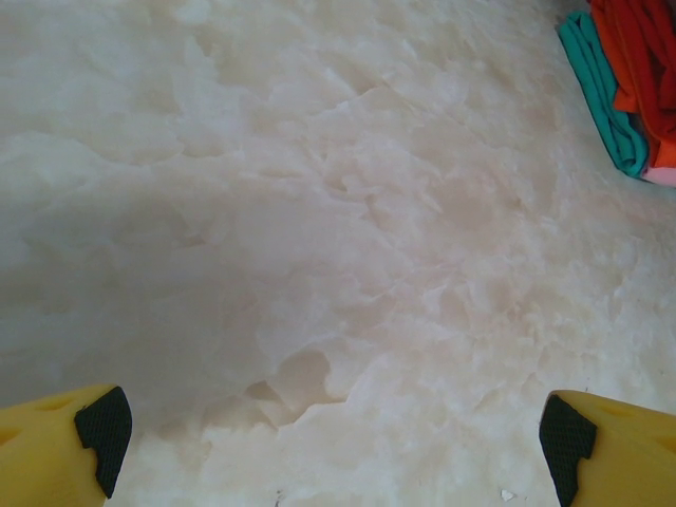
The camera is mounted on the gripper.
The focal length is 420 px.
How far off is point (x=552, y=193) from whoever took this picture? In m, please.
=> 0.334 m
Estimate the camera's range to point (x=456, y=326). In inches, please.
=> 9.2 in
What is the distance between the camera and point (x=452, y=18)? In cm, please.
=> 35.5 cm
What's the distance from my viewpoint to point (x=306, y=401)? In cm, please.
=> 17.9 cm
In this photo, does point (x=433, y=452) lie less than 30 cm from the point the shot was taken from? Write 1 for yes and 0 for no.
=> 1
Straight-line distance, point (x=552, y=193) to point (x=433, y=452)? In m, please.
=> 0.237 m
